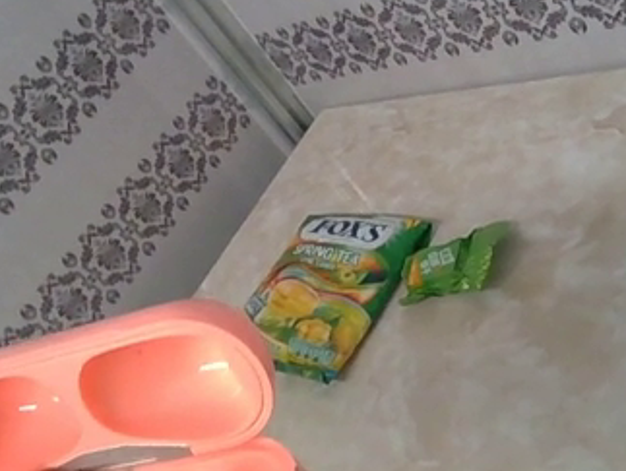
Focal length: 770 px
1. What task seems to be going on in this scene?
An open pink case appears to be being handled or moved near some items on a surface.
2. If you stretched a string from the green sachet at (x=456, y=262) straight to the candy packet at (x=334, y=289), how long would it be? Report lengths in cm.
10.2
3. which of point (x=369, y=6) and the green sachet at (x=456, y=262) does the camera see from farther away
point (x=369, y=6)
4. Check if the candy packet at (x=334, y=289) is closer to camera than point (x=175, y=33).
Yes.
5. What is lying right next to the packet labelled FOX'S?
a small crinkled green wrapper
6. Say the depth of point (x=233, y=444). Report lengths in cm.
10.8
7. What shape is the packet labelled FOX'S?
roughly rectangular
